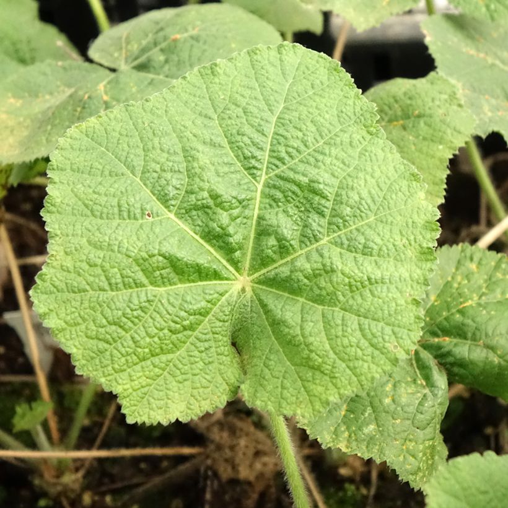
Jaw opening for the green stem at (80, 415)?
0.2 inches
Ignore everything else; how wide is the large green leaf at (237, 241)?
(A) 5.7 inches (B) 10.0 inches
(A)
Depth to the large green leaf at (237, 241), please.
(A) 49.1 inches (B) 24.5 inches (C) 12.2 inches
(C)
